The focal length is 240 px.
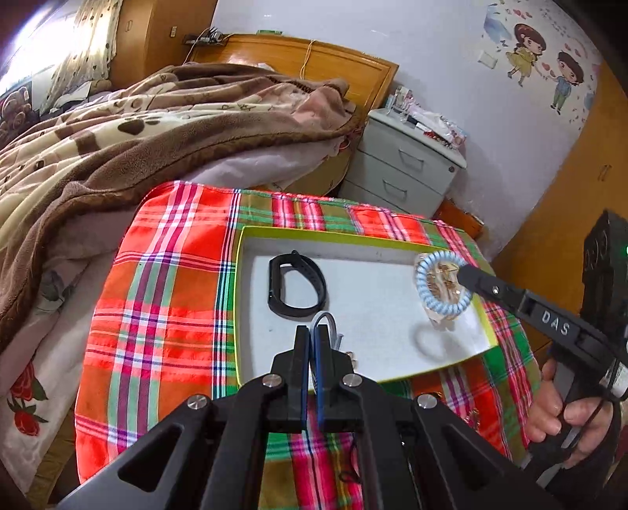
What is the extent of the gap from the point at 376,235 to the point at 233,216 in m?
0.185

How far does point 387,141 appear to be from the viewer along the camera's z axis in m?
0.753

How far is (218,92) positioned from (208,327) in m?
0.925

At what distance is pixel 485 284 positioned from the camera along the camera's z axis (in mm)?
142

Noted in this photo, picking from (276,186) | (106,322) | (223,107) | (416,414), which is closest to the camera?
(416,414)

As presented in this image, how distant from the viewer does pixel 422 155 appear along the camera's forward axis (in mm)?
729

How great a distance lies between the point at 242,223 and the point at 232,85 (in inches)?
34.10

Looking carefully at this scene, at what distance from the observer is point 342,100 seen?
75.0cm

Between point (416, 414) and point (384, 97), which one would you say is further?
point (384, 97)

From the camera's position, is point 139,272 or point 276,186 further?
point 276,186

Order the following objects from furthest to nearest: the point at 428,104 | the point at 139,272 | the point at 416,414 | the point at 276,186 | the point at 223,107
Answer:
1. the point at 428,104
2. the point at 223,107
3. the point at 276,186
4. the point at 139,272
5. the point at 416,414

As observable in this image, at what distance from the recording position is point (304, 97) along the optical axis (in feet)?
2.526

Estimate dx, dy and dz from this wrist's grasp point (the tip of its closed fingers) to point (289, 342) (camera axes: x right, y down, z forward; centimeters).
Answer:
(-1.7, 2.5, 6.2)

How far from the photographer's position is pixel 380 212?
1.167 ft

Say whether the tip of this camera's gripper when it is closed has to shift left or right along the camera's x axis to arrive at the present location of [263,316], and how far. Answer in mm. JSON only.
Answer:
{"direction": "left", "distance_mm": 40}

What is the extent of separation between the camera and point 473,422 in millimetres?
175

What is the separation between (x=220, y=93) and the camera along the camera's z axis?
0.692 meters

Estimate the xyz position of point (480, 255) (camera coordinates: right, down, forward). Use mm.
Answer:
(340, -29, 397)

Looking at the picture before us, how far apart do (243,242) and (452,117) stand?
1.309 m

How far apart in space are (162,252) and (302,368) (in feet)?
0.629

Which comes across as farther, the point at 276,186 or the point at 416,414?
the point at 276,186

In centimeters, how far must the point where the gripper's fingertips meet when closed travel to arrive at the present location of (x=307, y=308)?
7.5

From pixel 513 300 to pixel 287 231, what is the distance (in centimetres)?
20.4

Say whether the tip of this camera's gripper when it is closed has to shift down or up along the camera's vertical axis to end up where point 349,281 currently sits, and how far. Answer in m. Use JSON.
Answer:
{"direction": "up", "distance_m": 0.022}

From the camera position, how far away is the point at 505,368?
0.231 meters

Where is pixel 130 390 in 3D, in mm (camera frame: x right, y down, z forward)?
(-133, 90, 125)

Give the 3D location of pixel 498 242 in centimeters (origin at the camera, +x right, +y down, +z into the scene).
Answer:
(113.8, -16.7, 113.4)
